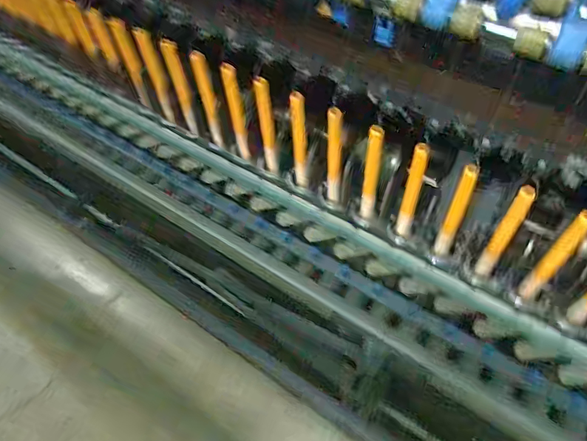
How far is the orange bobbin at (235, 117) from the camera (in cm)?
78.0
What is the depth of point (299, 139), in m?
0.727
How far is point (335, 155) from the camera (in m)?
0.700
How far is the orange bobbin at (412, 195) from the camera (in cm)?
66.2
